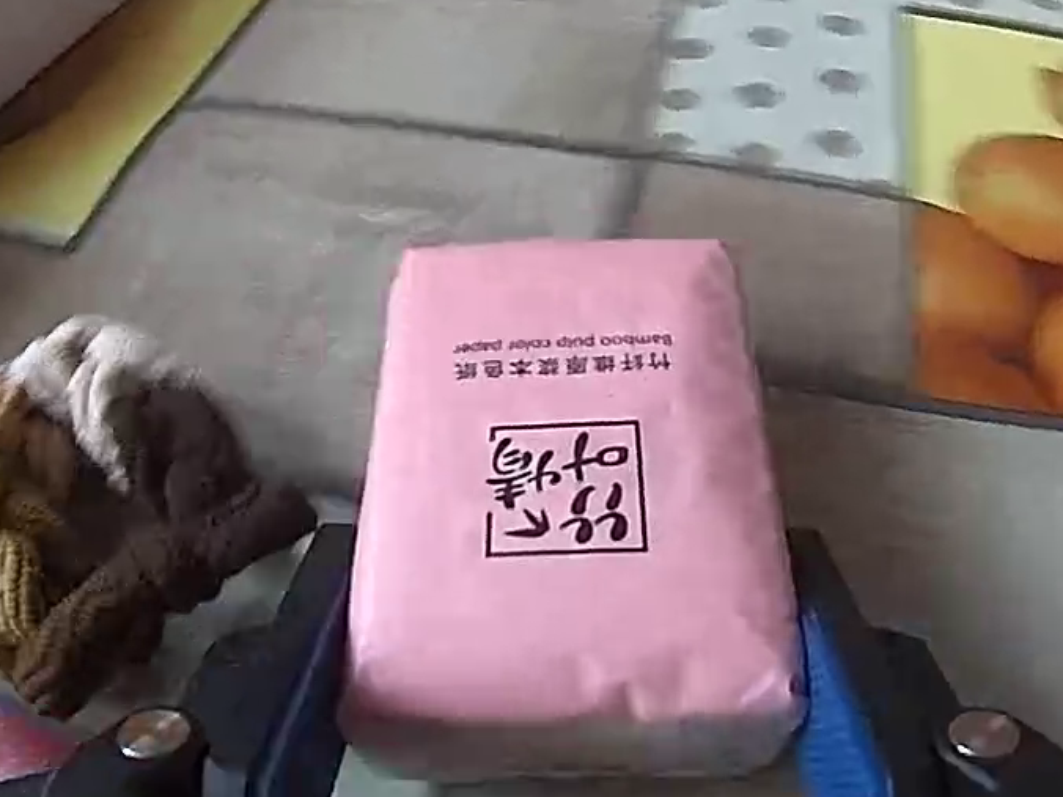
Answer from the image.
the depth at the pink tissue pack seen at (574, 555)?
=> ~10.1 cm
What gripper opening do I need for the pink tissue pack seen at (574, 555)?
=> ~4.7 cm
